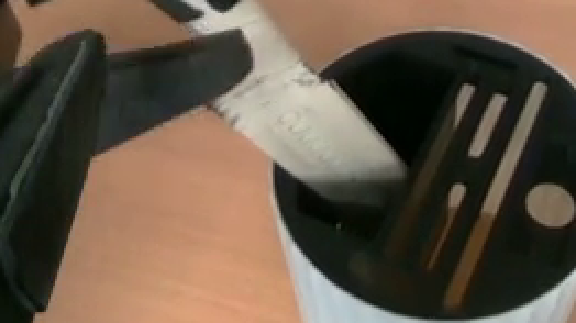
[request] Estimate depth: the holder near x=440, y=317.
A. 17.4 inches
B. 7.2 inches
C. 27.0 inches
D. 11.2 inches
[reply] D.
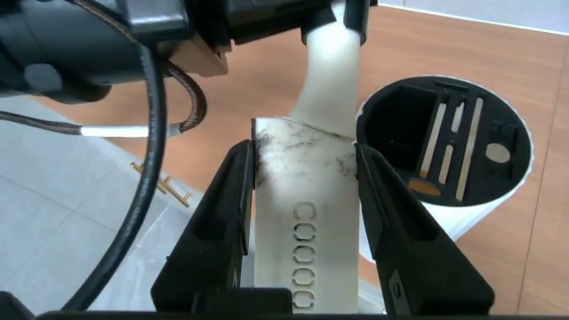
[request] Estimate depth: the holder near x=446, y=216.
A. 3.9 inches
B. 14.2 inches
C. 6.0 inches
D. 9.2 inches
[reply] D.
